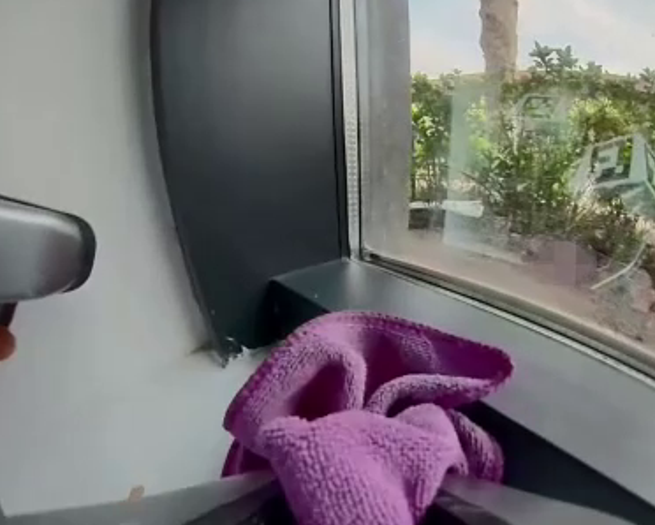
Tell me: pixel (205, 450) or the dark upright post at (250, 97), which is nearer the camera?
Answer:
Pixel (205, 450).
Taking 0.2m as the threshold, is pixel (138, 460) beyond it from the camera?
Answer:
No.
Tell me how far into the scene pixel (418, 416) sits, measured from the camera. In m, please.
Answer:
0.073m.
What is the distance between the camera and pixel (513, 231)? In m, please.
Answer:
0.138m.
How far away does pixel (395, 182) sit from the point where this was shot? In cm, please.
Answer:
20.0cm.
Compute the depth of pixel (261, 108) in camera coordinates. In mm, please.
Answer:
158mm.
